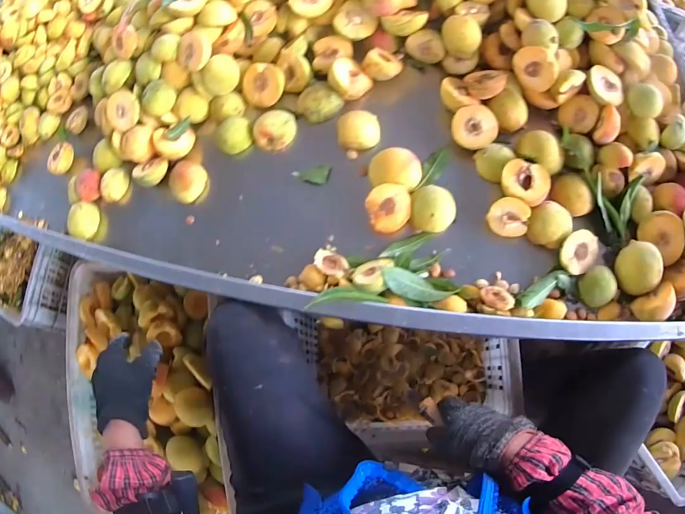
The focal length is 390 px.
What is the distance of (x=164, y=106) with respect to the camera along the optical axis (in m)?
0.54

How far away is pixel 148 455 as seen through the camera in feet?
1.15

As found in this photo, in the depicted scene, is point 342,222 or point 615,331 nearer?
point 615,331

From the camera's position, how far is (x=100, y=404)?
36.0cm

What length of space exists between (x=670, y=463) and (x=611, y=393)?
1.074 feet

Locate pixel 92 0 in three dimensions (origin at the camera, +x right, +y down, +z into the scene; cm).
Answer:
(-63.8, -58.3, 65.4)

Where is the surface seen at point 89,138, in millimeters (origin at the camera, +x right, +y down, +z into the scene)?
(-509, -211, 631)

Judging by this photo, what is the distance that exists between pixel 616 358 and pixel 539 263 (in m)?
0.16

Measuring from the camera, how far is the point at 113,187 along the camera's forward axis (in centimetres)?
53.7

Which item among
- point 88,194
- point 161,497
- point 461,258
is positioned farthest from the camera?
point 88,194

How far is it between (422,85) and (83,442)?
3.004 feet

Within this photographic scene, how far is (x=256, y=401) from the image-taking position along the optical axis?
0.40 m

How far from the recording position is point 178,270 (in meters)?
0.46

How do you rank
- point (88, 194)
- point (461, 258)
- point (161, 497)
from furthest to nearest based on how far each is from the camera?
point (88, 194)
point (461, 258)
point (161, 497)

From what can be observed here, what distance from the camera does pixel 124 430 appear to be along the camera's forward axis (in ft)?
1.11

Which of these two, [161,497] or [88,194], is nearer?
[161,497]

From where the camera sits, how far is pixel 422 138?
592 millimetres

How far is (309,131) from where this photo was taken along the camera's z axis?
541mm

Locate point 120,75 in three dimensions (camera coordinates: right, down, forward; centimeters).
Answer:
(-38.9, -28.9, 53.5)

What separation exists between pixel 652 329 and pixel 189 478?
0.56 meters

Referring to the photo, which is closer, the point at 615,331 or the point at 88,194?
the point at 615,331

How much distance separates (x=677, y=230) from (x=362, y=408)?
24.13 inches

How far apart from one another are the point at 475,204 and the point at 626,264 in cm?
21.6
